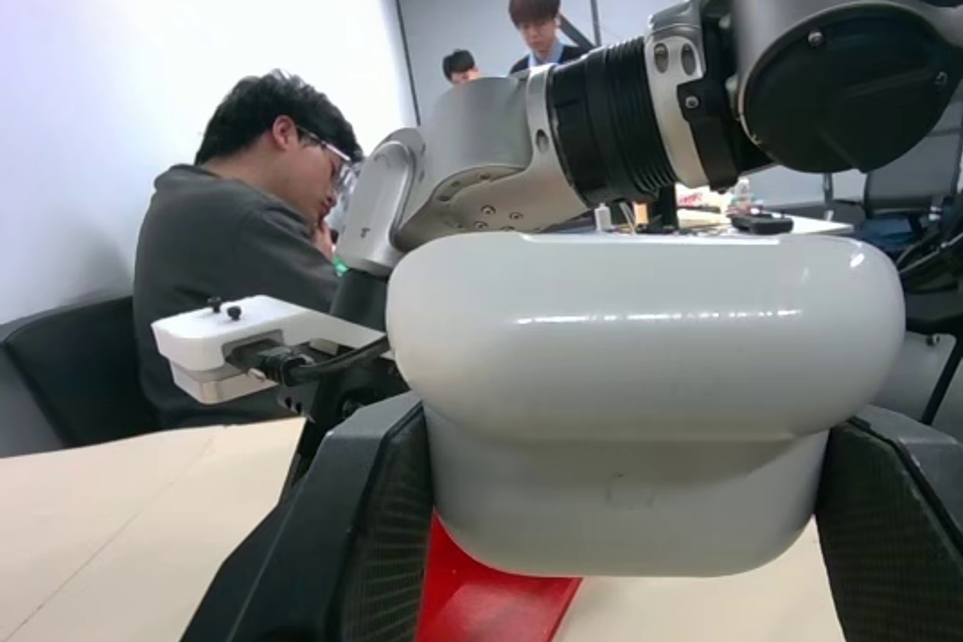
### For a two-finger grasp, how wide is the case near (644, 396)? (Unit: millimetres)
approx. 48 millimetres

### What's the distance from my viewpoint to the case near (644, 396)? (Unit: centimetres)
approx. 7.4 centimetres

